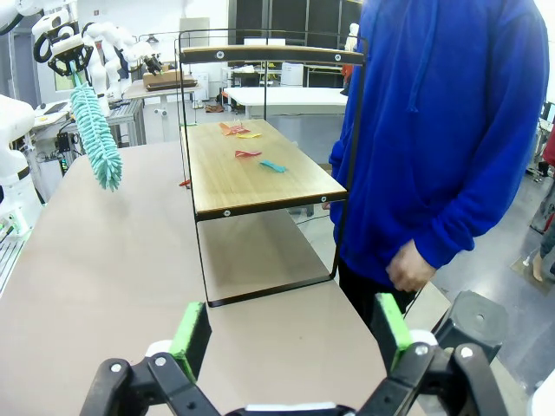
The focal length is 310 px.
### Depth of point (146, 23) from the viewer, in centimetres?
475.9

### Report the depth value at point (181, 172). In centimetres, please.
84.5

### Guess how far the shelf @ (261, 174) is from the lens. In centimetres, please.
45.2

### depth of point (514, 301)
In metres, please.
1.462

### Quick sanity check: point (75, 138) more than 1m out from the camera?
Yes.

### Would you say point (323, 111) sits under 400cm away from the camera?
Yes.

